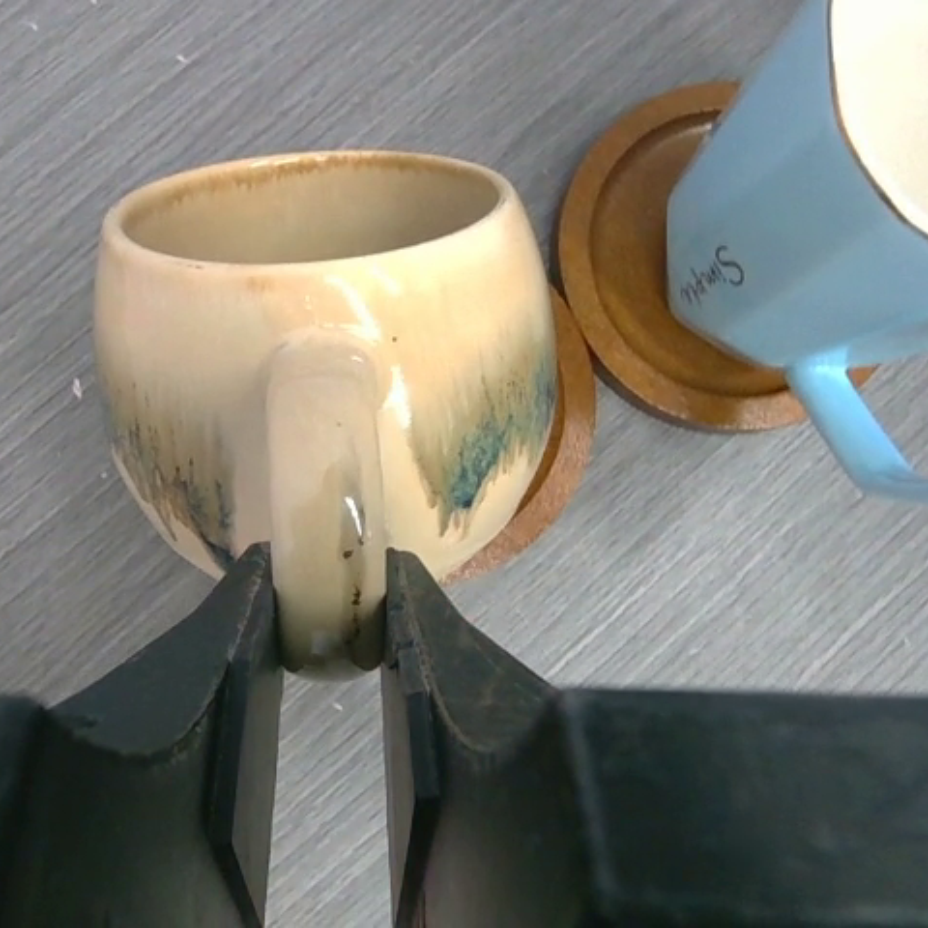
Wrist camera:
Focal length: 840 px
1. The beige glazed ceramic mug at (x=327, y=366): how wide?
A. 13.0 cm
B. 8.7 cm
B
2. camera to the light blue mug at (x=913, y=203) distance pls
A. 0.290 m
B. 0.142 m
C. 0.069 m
B
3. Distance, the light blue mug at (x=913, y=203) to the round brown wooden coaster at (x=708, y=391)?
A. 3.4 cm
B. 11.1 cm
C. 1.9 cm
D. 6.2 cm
B
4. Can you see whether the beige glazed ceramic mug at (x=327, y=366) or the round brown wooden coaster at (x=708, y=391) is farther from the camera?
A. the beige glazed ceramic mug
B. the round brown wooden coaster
B
